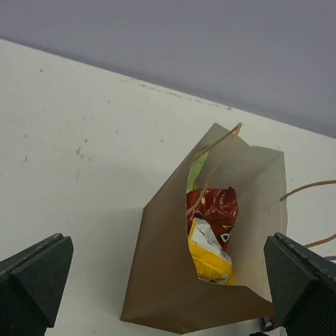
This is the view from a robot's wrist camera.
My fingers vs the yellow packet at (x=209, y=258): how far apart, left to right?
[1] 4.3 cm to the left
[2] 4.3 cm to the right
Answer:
[2] 4.3 cm to the right
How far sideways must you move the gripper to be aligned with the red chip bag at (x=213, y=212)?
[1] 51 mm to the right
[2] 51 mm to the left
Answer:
[1] 51 mm to the right
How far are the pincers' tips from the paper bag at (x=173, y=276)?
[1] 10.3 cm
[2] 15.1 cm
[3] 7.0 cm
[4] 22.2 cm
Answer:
[4] 22.2 cm
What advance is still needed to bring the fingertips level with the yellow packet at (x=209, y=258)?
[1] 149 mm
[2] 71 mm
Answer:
[1] 149 mm
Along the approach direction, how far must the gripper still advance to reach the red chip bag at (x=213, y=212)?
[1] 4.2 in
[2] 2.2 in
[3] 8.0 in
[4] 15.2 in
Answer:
[3] 8.0 in
